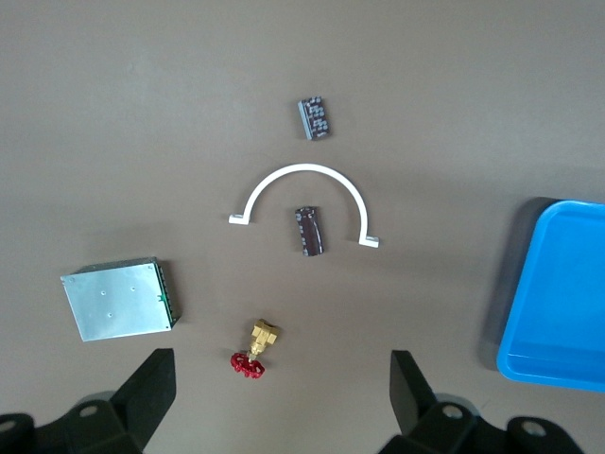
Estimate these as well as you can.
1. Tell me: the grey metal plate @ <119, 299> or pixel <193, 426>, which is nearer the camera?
the grey metal plate @ <119, 299>
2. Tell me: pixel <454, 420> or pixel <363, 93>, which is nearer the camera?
pixel <454, 420>
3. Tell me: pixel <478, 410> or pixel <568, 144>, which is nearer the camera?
pixel <568, 144>
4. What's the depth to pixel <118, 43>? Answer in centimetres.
44.6 cm
